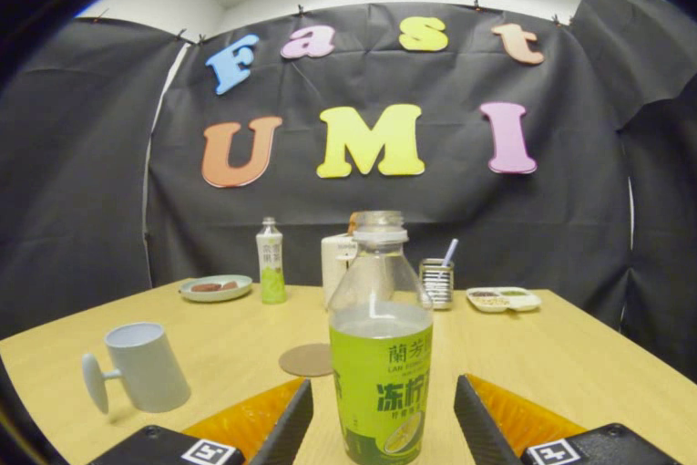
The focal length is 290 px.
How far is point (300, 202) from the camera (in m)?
0.864
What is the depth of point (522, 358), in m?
0.369
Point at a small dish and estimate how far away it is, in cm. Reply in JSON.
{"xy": [494, 298], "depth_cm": 61.2}
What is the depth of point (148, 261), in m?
0.881
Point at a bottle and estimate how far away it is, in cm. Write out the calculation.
Location: (381, 303)
Edge pixels: (330, 343), (431, 343)
Size in pixels = 431 − 330 = 101 px
Physical size ≈ 5.5 cm
Distance from the camera = focal length × physical size / size in pixels = 290 × 5.5 / 101 = 15.8 cm
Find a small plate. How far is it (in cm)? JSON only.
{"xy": [202, 296], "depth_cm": 62.1}
